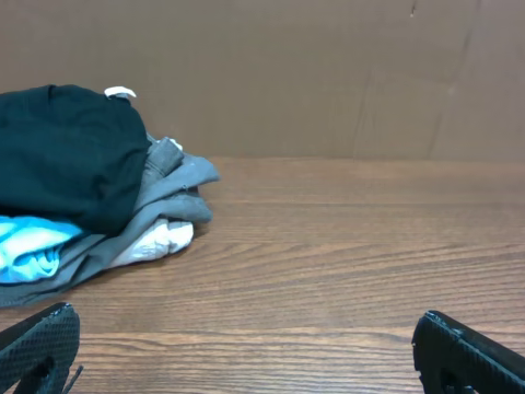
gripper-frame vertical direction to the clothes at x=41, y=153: down
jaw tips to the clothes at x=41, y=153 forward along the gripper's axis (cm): 22.6
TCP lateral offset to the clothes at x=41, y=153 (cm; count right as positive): -18.4
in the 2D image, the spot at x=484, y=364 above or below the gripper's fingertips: below
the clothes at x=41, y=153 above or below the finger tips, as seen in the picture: above
